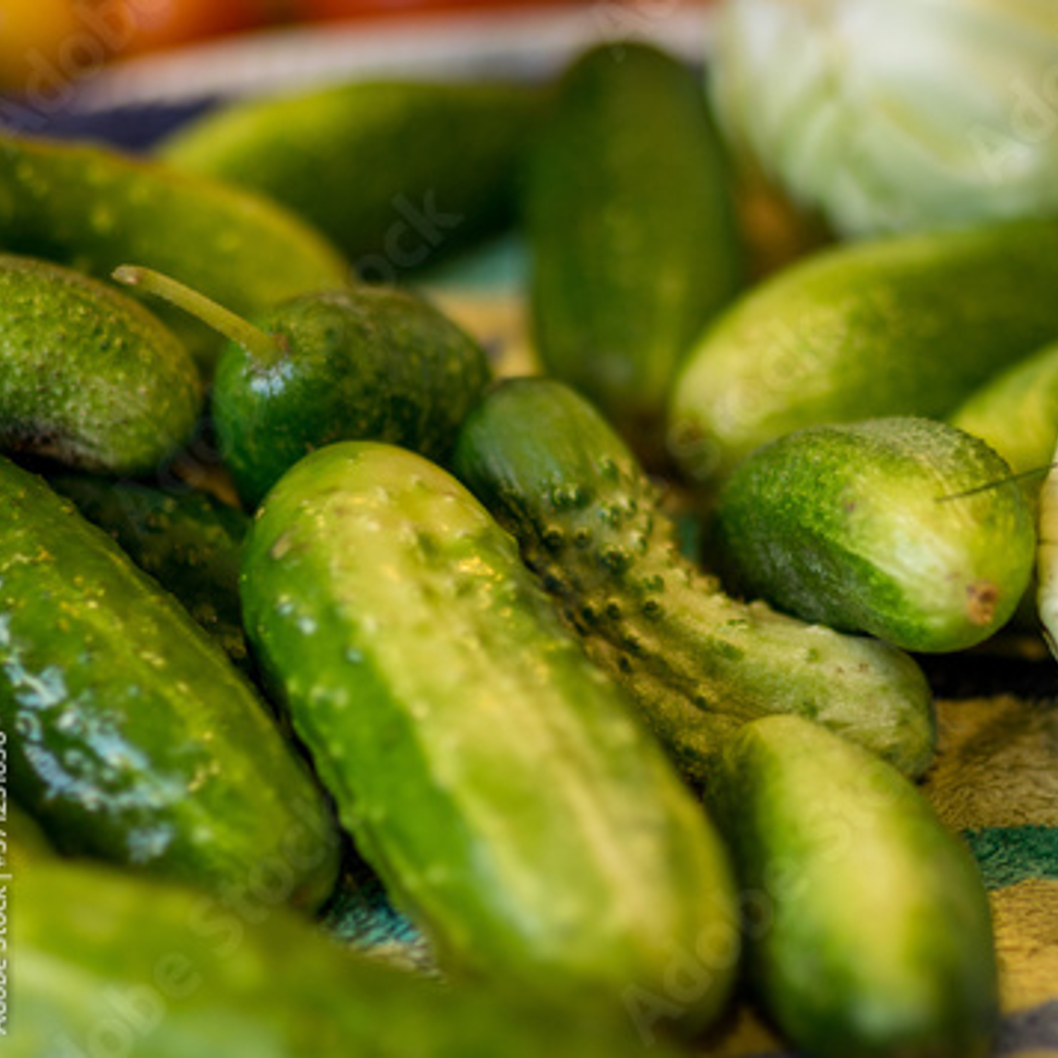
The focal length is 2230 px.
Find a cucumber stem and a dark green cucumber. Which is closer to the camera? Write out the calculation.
Cucumber stem: pixel (203, 309), depth ≈ 34.7 cm
Dark green cucumber: pixel (481, 739), depth ≈ 29.7 cm
Compare the depths: 29.7 < 34.7
Closer to the camera: dark green cucumber
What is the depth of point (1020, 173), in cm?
47.0
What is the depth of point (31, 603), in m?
0.323
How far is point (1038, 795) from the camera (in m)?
0.352
